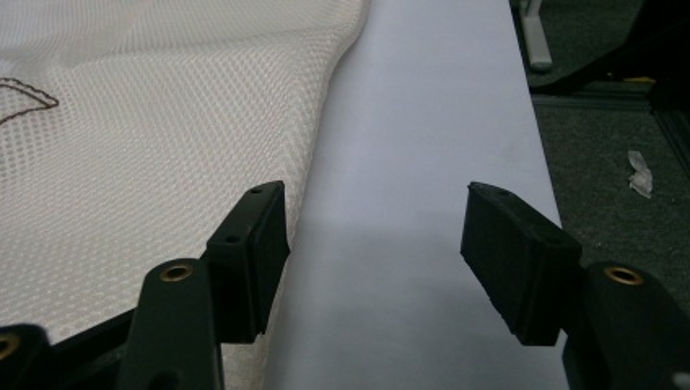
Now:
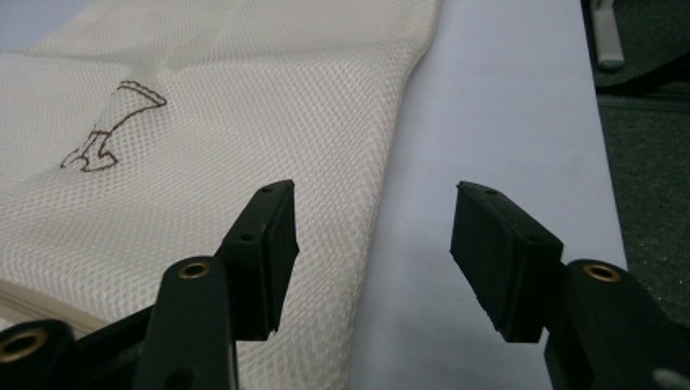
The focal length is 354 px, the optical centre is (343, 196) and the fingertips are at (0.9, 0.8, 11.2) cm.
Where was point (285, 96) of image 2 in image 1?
[196, 91]
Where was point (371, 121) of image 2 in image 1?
[289, 112]
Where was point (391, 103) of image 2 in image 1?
[312, 92]
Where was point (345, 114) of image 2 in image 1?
[262, 107]
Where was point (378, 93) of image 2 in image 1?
[296, 82]
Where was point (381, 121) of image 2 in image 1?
[300, 112]
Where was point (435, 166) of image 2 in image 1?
[365, 161]
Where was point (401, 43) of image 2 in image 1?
[324, 29]
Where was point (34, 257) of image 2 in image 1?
out of view
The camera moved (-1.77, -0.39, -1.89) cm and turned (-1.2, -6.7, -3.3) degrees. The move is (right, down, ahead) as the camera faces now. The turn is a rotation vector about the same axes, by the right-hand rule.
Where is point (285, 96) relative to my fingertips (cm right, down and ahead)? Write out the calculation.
Match in image 1: (196, 91)
Lens distortion: small
Corrected for the turn = (196, 91) rotated by (1.2, 6.7, 3.3) degrees = (248, 80)
Parallax in x = 248 - 285 = -37 px
Pixels from centre = 248 - 343 = -95 px
Depth = (focal length * move right - pixels from centre * move ahead) / parallax = (354 * (-1.77) - (-95) * (-1.89)) / (-37) = (-626.58 - 179.55) / (-37) = -806.13 / (-37) = 21.8 cm
Right of the camera = (x - centre x) * depth / focal length = (285 - 343) * 21.8 / 354 = -3.6 cm
Down from the camera = (y - centre y) * depth / focal length = (96 - 196) * 21.8 / 354 = -6.2 cm
Offset = (right, down, depth) - fingertips = (-3.6, -6.2, 21.8) - (0.9, 0.8, 11.2) = (-4.5, -7.0, 10.6) cm
Would closing now pinch that exact spot? no
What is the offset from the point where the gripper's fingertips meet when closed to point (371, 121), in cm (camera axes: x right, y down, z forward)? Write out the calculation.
Match in image 1: (289, 112)
Lens distortion: small
Corrected for the turn = (289, 112) rotated by (1.2, 6.7, 3.3) degrees = (336, 103)
Parallax in x = 336 - 371 = -35 px
Pixels from centre = 336 - 343 = -7 px
Depth = (focal length * move right - pixels from centre * move ahead) / parallax = (354 * (-1.77) - (-7) * (-1.89)) / (-35) = (-626.58 - 13.23) / (-35) = -639.81 / (-35) = 18.3 cm
Right of the camera = (x - centre x) * depth / focal length = (371 - 343) * 18.3 / 354 = 1.4 cm
Down from the camera = (y - centre y) * depth / focal length = (121 - 196) * 18.3 / 354 = -3.9 cm
Offset = (right, down, depth) - fingertips = (1.4, -3.9, 18.3) - (0.9, 0.8, 11.2) = (0.5, -4.7, 7.1) cm
Would closing now pinch that exact spot? no
